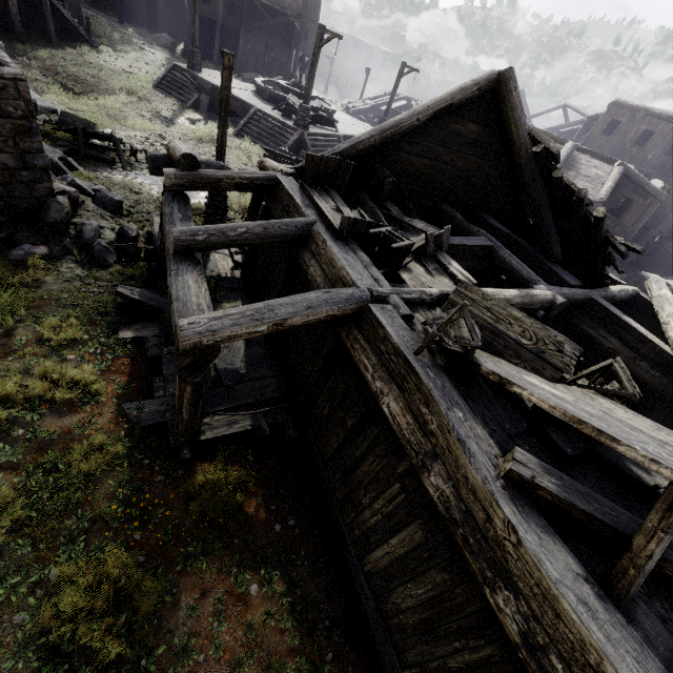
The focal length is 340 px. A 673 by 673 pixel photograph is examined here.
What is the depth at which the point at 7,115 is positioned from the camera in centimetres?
672

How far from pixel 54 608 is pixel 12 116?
8.74 m

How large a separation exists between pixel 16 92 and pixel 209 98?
18869 mm

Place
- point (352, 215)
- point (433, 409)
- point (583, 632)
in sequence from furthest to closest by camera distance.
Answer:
point (352, 215) → point (433, 409) → point (583, 632)

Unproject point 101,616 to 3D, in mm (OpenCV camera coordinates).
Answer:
(-2741, 3268, 3924)

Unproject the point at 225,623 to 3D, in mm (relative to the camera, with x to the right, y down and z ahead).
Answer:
(-1415, 3656, 4293)

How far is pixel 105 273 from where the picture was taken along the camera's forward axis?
27.4ft

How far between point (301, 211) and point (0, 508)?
622 cm

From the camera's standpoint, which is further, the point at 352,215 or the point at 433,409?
the point at 352,215

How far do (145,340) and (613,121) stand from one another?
105 ft

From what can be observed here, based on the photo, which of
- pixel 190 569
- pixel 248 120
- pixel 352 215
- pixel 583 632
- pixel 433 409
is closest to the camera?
pixel 583 632

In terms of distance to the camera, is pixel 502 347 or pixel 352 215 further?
pixel 352 215

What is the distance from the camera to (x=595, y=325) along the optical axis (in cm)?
785

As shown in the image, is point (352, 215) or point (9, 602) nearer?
point (9, 602)

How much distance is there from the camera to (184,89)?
22.2 metres

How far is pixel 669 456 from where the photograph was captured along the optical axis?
2.56 m

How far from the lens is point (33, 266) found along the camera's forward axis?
7434 millimetres

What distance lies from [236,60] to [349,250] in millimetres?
43745

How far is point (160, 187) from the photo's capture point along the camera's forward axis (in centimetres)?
1267

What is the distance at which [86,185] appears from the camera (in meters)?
10.6

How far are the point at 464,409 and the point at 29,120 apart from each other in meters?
10.00

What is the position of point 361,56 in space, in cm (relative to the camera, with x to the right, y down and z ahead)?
(552, -6262, 7519)

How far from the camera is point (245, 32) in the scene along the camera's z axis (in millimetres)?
33344
